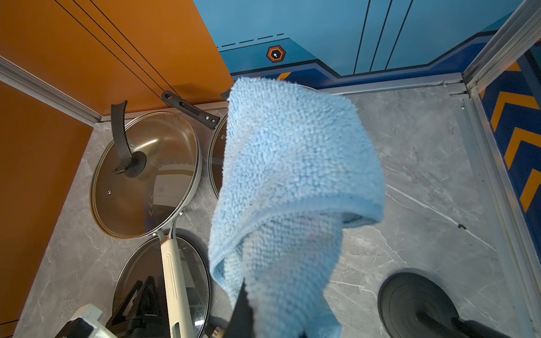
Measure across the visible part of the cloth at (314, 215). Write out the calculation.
True size ≈ 7.1 cm
Edge pixels: (217, 202), (372, 223)
Size in pixels = √((372 − 217)² + (223 − 202)²) = 156 px
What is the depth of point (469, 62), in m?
0.44
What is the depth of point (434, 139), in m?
0.41
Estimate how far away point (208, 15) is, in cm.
38.7
